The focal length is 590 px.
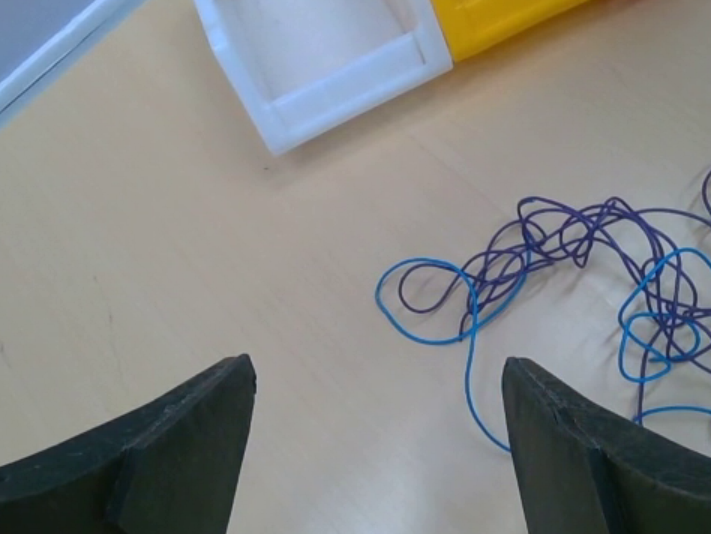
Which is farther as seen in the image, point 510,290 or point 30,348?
point 30,348

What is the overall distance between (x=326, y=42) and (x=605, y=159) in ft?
0.67

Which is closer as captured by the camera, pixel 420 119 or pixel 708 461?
pixel 708 461

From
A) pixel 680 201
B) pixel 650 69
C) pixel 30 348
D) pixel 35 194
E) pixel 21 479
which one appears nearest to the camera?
pixel 21 479

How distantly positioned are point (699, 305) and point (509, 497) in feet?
0.46

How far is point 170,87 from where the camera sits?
1.442ft

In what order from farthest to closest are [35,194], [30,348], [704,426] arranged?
[35,194]
[30,348]
[704,426]

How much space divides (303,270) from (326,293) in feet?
0.07

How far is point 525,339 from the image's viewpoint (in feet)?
1.01

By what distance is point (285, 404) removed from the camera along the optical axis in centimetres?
33.1

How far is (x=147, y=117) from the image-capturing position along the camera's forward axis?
0.43 meters

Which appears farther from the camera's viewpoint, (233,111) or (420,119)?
(233,111)

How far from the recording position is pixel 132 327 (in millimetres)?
376

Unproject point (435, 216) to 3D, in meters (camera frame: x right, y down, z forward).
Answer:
(0.048, -0.029, 0.348)

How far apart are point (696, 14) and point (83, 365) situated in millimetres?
436

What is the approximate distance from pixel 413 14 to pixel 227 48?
105 mm

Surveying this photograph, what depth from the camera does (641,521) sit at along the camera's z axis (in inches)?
2.44

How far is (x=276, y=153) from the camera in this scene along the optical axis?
359mm

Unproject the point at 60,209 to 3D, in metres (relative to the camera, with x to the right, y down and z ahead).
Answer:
(-0.205, -0.040, 0.426)

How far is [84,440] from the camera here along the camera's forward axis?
3.73 inches

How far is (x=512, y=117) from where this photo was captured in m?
0.36

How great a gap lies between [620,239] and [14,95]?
1.538 ft

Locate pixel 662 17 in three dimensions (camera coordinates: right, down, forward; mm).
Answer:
(189, -154, 355)
